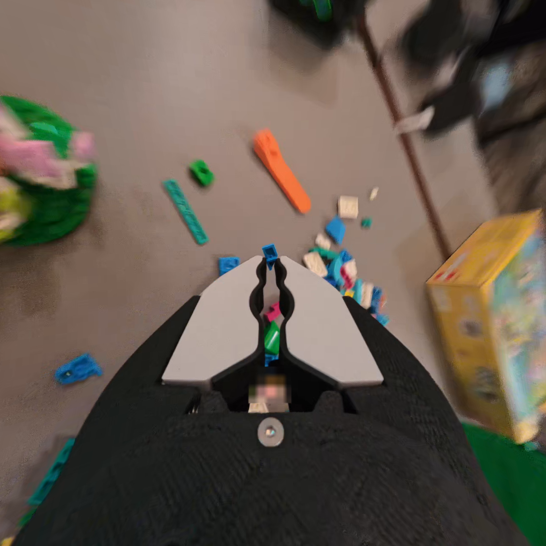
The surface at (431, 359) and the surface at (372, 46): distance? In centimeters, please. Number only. 39.2
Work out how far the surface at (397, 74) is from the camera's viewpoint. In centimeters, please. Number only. 27.5
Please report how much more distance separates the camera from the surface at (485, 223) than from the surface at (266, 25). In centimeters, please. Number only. 18.4
